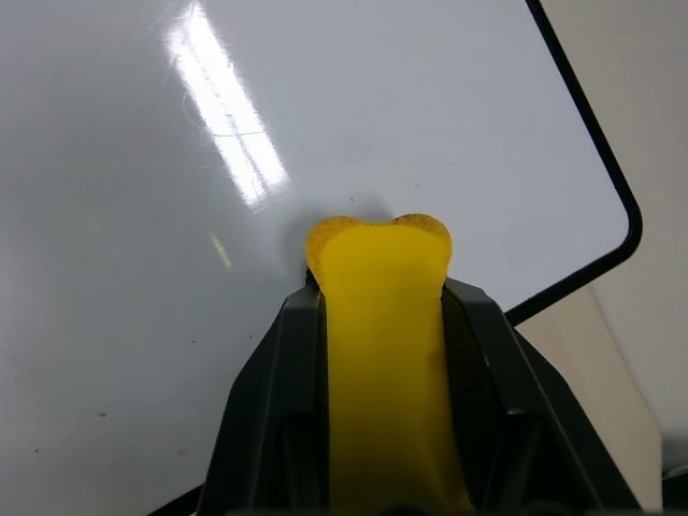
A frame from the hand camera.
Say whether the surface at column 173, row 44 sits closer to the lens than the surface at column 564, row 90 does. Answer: Yep
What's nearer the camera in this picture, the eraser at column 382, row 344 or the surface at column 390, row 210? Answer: The eraser at column 382, row 344
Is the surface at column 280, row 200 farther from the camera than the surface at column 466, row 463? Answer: Yep
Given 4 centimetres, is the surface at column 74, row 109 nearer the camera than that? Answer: Nope
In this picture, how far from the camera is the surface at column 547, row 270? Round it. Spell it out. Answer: Twelve centimetres
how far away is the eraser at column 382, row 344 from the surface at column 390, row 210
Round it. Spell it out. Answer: Four centimetres
